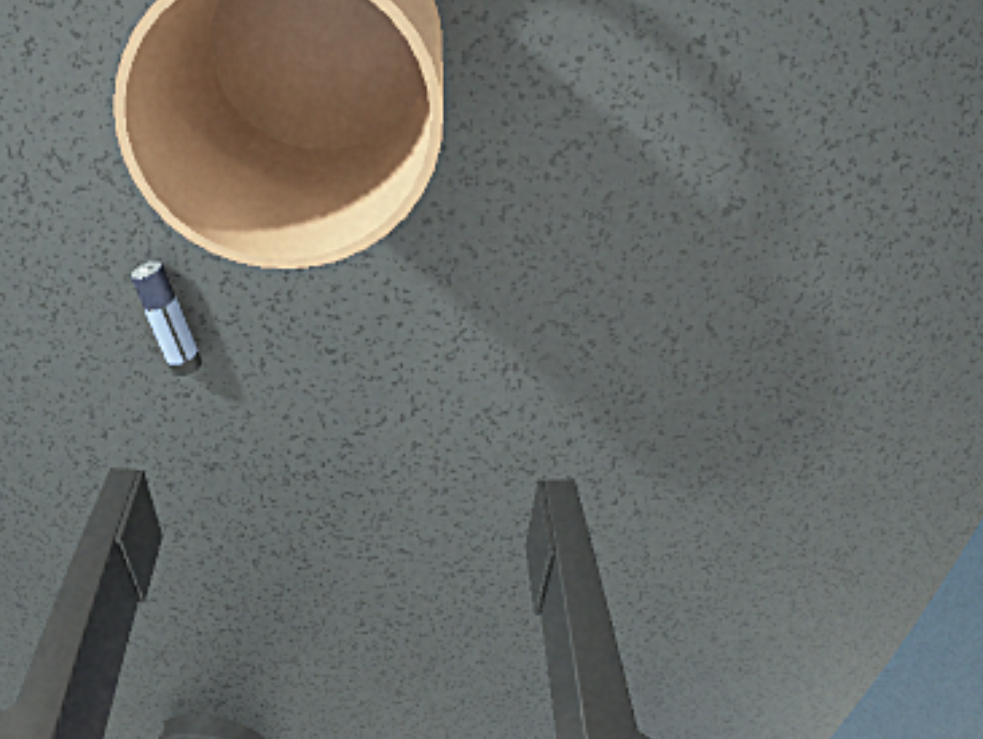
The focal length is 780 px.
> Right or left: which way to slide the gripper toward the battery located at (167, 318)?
left
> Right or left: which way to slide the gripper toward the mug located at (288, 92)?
left
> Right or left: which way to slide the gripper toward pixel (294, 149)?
left
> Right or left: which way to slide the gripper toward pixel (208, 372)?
left
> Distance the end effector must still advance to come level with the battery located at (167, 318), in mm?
around 171 mm
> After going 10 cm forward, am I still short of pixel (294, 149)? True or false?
true
